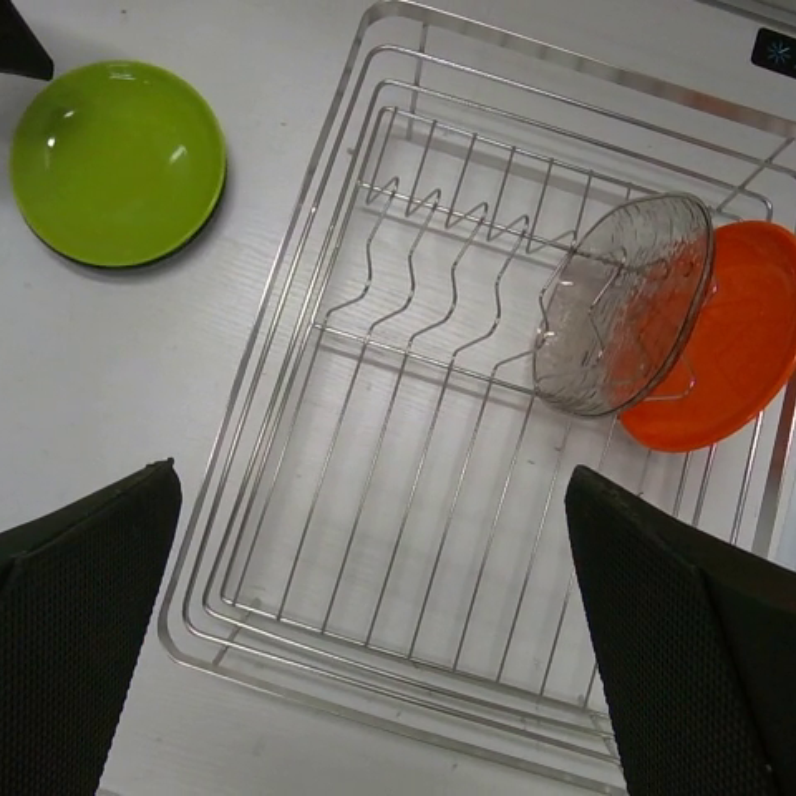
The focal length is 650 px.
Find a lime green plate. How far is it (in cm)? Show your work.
Location: (120, 145)
Endpoints: (10, 164), (224, 164)
Apparent size = 224 - 10 = 214 px
Actual size ~ 15.0 cm
Distance from the camera = focal length * actual size / apparent size = 650 * 15.0 / 214 = 45.6 cm
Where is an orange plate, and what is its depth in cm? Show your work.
Location: (747, 347)
Endpoints: (677, 452), (790, 234)
Apparent size = sqrt((790 - 677)**2 + (452 - 234)**2) = 246 px
Actual size ~ 13.7 cm
Distance from the camera = focal length * actual size / apparent size = 650 * 13.7 / 246 = 36.2 cm
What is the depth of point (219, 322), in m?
0.469
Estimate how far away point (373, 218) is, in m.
0.482
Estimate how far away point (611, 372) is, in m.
0.425
